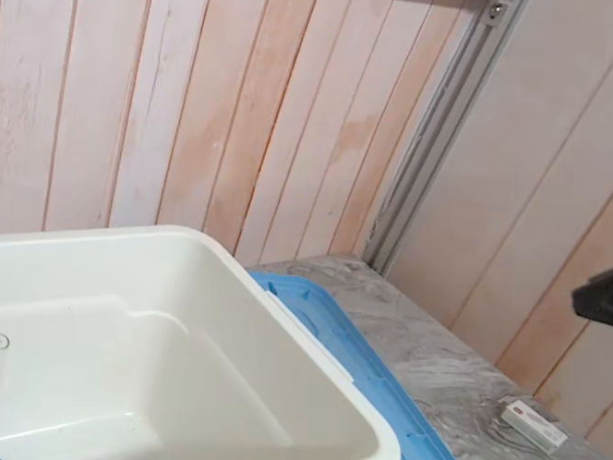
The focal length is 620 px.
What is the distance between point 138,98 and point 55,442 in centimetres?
31.6

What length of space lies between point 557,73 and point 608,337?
0.975 feet

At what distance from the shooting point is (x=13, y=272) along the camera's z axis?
0.393 m

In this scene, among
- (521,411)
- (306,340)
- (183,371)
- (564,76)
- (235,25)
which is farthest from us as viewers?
(564,76)

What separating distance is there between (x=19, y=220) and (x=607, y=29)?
0.685m

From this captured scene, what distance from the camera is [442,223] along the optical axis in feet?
3.212

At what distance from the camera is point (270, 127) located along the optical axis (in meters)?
0.751

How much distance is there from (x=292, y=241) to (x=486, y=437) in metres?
0.319

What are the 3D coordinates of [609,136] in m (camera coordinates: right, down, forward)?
(0.319, -0.095, 0.850)

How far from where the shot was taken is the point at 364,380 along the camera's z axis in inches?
28.30

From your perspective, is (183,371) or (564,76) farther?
(564,76)

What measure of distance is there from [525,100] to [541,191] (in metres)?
0.108

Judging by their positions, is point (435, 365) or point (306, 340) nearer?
point (306, 340)

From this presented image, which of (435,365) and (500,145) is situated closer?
(435,365)

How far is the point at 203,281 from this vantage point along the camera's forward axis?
18.98 inches

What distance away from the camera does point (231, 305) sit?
463 millimetres

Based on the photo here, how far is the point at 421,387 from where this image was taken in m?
0.763

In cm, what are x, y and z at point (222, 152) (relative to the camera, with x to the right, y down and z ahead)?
(-10.1, -8.1, 71.5)

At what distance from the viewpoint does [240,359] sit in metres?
0.454

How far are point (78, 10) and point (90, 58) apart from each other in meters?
0.043

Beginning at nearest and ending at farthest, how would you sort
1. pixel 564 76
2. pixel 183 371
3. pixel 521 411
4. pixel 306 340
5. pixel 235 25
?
pixel 306 340 < pixel 183 371 < pixel 235 25 < pixel 521 411 < pixel 564 76

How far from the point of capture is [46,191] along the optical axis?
0.566 m

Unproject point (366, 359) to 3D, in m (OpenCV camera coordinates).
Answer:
(0.058, 0.139, 0.748)
